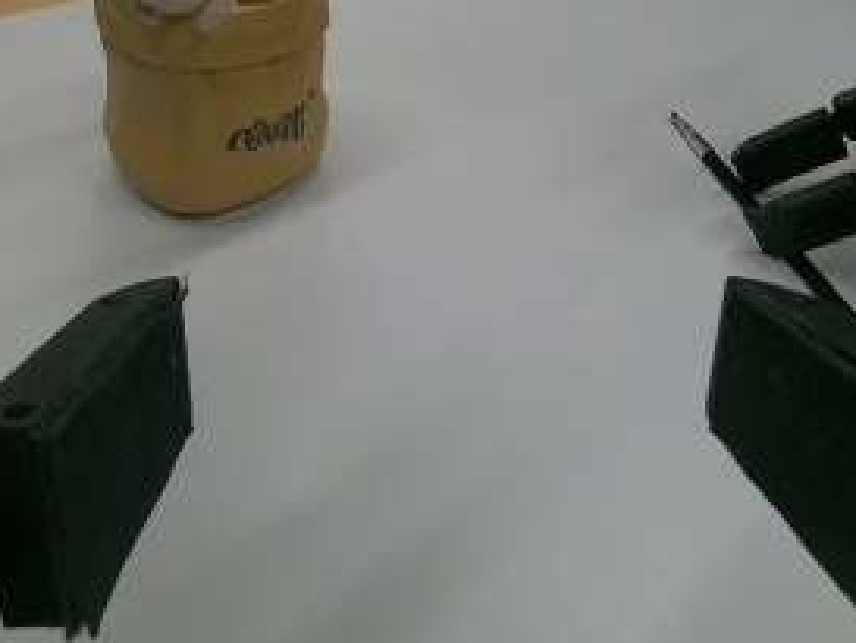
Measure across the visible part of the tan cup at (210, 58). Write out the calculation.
True size: about 7.5 cm
Opposite edges: (105, 58), (324, 58)
Size in pixels = 324 - 105 = 219 px
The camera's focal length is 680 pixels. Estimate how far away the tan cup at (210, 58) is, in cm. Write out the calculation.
Depth = focal length * true size / size in pixels = 680 * 7.5 / 219 = 23.3 cm
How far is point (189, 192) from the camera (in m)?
0.243
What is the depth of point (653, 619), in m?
0.166
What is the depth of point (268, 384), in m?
0.205
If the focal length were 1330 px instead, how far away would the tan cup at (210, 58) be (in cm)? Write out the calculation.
Depth = focal length * true size / size in pixels = 1330 * 7.5 / 219 = 45.5 cm
